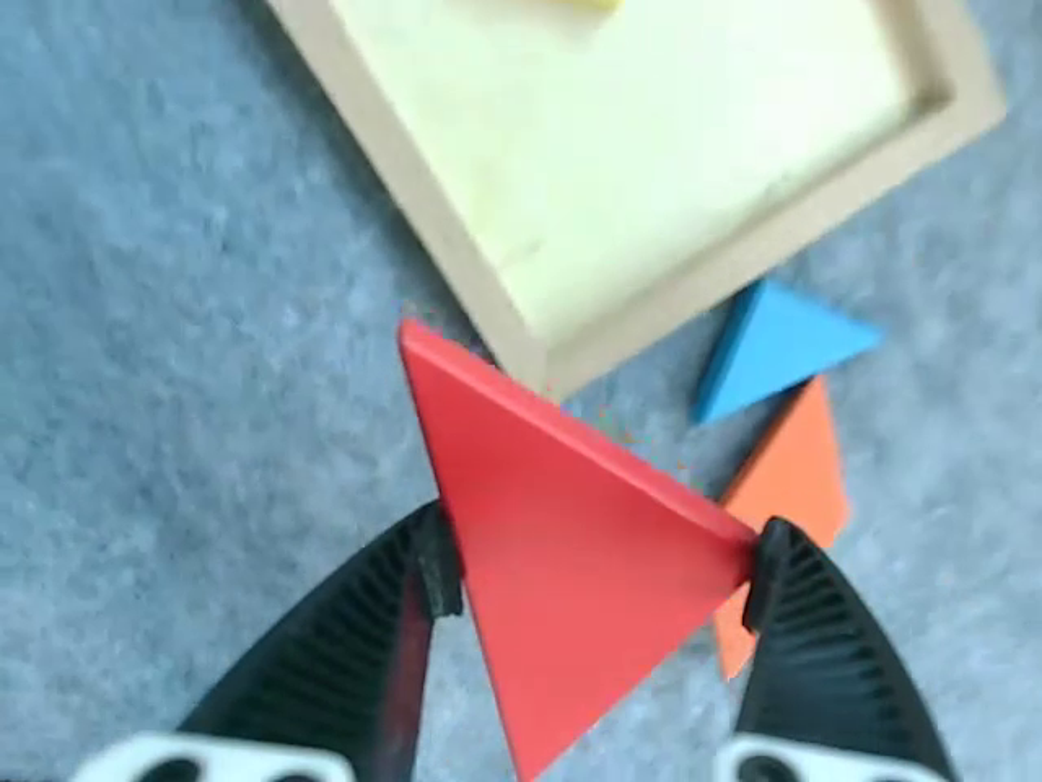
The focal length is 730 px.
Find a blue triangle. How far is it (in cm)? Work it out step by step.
Location: (783, 338)
Edges: (745, 289), (791, 384)
Span in pixels = sqrt((791 - 745)^2 + (384 - 289)^2) = 106 px
Physical span ≈ 2.4 cm
Depth = focal length * physical span / span in pixels = 730 * 2.4 / 106 = 16.5 cm
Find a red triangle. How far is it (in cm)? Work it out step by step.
Location: (598, 561)
Edges: (461, 552), (687, 490)
Span in pixels = sqrt((687 - 461)^2 + (552 - 490)^2) = 234 px
Physical span ≈ 3.8 cm
Depth = focal length * physical span / span in pixels = 730 * 3.8 / 234 = 11.9 cm
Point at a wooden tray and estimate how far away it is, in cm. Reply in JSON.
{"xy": [598, 170], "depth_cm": 15.7}
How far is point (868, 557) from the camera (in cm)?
18.9
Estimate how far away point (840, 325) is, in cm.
16.7
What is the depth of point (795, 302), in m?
0.165
